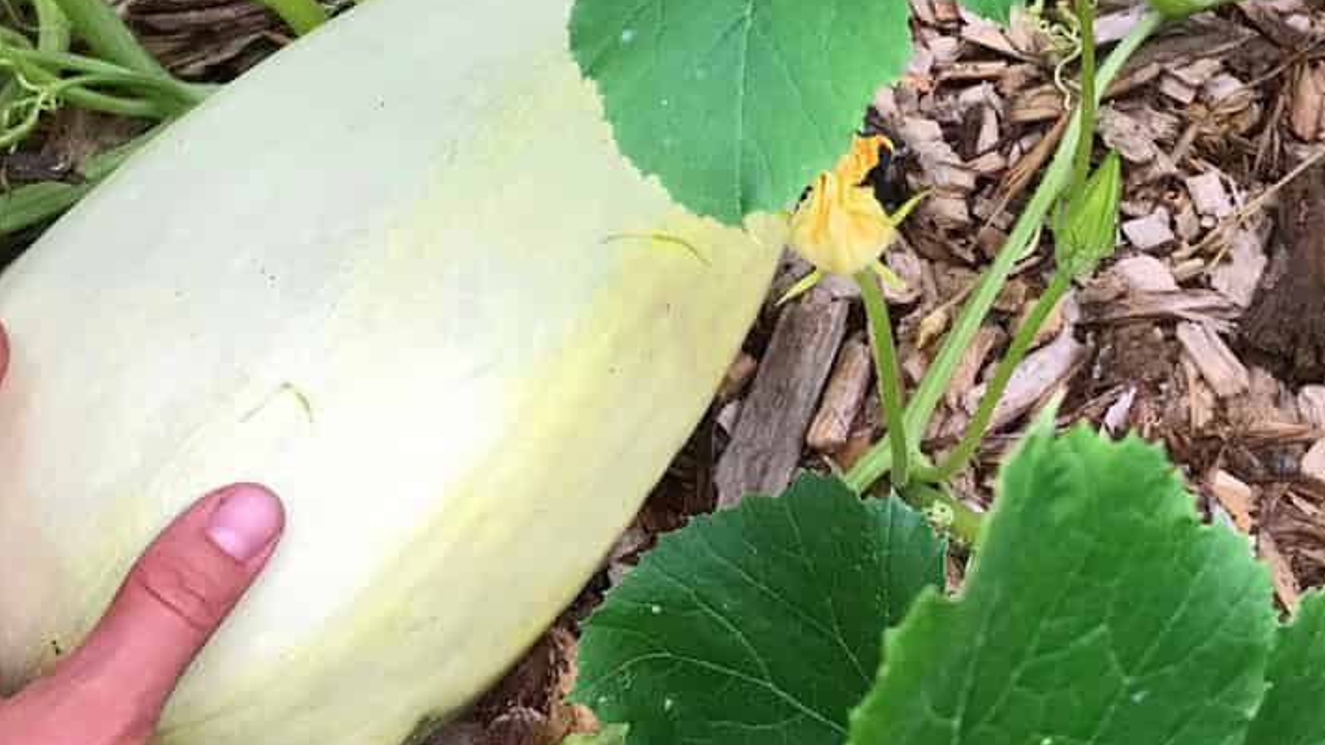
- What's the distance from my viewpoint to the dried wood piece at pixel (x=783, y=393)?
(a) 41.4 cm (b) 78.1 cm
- b
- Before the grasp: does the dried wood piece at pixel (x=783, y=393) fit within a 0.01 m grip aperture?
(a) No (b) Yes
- a
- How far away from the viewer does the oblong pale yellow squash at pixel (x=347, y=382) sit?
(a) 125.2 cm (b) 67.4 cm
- b
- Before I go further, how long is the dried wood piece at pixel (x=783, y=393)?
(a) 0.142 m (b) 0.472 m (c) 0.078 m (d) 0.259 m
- c
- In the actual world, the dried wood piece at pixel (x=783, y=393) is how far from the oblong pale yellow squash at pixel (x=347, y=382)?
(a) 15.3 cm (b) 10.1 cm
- a
